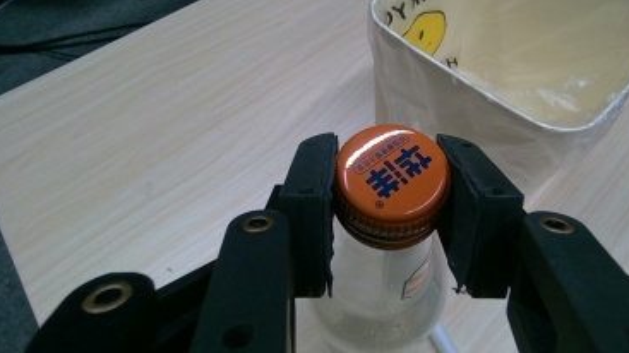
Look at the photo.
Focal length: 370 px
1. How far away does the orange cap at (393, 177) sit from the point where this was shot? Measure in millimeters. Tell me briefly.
Looking through the camera, the orange cap at (393, 177) is about 89 mm away.
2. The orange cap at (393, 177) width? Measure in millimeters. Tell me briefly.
Width-wise, the orange cap at (393, 177) comes in at 26 mm.
